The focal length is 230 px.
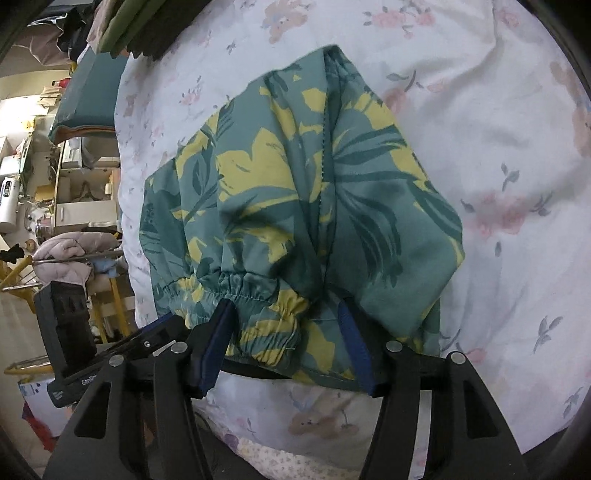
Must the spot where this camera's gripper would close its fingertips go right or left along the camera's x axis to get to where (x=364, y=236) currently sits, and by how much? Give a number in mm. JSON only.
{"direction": "right", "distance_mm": 34}

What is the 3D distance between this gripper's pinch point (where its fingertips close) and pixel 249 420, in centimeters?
15.9

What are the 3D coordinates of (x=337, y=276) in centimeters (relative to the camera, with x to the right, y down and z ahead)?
(2.6, 1.6, 11.3)

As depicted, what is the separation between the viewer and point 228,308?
105 millimetres

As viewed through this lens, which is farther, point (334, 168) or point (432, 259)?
point (334, 168)

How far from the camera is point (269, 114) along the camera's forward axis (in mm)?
101

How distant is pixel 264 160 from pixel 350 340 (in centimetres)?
9.0

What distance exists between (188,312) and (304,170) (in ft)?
0.363

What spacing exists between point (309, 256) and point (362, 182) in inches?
1.64

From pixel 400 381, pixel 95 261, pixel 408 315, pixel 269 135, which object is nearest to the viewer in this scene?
pixel 400 381

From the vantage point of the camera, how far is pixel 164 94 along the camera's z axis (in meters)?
0.257

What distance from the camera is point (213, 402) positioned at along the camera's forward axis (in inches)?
8.86

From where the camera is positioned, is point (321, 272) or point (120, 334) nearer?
point (321, 272)

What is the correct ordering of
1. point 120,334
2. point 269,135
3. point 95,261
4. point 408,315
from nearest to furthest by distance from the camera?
point 408,315 → point 269,135 → point 95,261 → point 120,334

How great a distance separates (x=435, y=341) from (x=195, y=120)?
0.279m

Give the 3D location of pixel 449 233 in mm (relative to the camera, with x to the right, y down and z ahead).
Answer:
(61, -5, 68)

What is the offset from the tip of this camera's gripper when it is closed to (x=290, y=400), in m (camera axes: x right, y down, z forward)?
(0.002, 0.087, 0.022)

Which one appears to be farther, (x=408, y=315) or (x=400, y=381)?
(x=408, y=315)

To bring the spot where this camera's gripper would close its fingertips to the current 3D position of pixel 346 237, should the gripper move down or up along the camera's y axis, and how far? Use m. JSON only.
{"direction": "up", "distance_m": 0.041}

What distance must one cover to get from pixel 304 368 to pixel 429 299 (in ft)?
0.272

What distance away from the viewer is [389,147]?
8.4cm

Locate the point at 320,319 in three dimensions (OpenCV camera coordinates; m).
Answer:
(0.019, 0.040, 0.119)

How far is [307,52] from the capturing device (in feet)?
0.396

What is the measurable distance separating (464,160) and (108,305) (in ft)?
6.236

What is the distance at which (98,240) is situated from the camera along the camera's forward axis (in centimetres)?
116.2

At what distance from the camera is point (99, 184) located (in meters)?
2.015

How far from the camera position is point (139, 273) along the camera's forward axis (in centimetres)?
30.8
